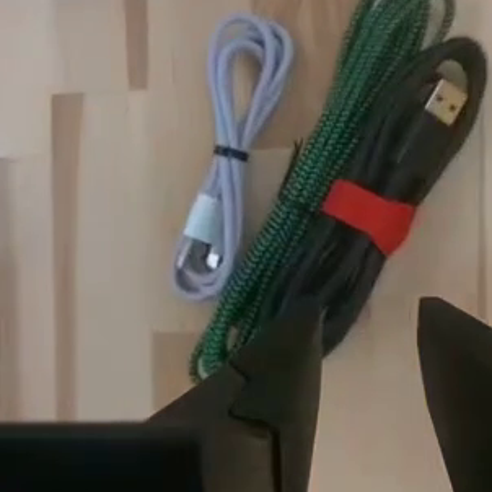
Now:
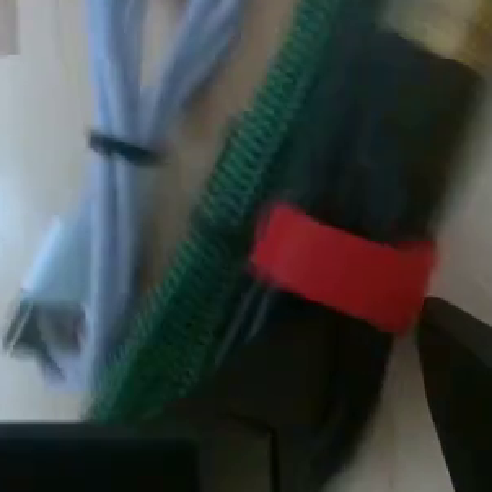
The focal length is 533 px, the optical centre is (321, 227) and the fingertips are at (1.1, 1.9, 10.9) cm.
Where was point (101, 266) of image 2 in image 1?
[229, 222]
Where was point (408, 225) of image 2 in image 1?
[405, 200]
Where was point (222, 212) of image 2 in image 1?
[295, 192]
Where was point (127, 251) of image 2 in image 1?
[240, 214]
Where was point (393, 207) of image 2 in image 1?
[401, 190]
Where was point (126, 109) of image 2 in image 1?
[235, 130]
